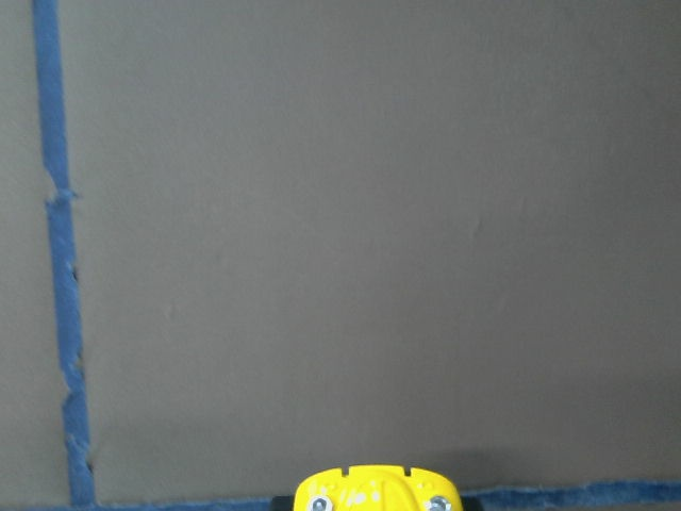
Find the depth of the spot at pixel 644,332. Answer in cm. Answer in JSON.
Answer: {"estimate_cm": 19.8}
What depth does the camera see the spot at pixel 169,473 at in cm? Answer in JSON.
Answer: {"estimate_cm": 19.9}
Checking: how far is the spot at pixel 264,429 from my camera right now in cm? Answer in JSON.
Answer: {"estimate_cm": 19.9}
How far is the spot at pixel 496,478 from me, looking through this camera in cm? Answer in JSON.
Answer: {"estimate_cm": 19.9}
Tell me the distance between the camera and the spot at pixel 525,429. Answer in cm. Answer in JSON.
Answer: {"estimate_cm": 19.8}
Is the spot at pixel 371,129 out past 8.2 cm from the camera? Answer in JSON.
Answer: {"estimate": true}
